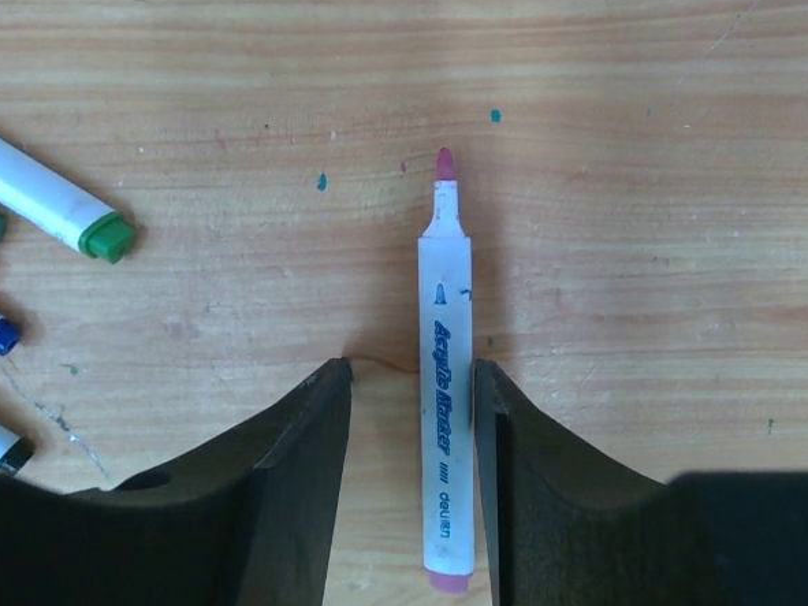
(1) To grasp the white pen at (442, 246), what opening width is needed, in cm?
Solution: roughly 1.2 centimetres
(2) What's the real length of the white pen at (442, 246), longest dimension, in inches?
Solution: roughly 4.5 inches
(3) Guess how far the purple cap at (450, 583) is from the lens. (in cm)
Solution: roughly 15.3 centimetres
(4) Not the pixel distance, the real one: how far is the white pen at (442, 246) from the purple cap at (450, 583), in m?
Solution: roughly 0.088 metres
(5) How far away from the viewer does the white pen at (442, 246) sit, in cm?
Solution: roughly 13.8 centimetres
